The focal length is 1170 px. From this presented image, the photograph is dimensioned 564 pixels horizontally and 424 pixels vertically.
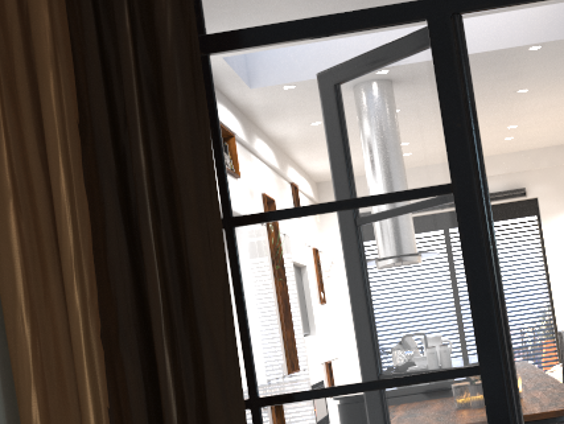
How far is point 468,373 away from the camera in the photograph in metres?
3.20

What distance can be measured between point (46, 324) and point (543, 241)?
1320cm

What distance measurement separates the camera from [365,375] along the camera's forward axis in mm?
3249

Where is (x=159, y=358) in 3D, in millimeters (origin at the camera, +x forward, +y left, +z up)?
(2954, 305, -367)

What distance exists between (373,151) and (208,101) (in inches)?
19.3

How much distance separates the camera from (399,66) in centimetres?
331

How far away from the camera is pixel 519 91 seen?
11.4 m

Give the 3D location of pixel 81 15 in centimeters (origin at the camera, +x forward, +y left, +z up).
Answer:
(313, 51, 51)

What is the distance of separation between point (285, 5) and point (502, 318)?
1.08 metres

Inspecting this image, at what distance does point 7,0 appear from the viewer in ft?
10.4

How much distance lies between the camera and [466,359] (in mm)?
3210

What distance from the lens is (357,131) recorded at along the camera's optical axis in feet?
10.9

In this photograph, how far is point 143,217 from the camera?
3.00m

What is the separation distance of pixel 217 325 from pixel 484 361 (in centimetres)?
78

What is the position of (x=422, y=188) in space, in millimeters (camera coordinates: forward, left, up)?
(3267, -392, 67)

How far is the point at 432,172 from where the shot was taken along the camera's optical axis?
10.7ft

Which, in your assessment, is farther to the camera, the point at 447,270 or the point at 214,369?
the point at 447,270

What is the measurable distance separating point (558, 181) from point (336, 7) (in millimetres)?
12695

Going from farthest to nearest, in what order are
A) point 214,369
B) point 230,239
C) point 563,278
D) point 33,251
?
point 563,278
point 230,239
point 33,251
point 214,369

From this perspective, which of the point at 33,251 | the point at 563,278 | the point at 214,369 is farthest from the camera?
the point at 563,278

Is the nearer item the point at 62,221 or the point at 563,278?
the point at 62,221

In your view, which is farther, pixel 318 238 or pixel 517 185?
pixel 517 185

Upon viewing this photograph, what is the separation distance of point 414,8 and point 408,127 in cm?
33
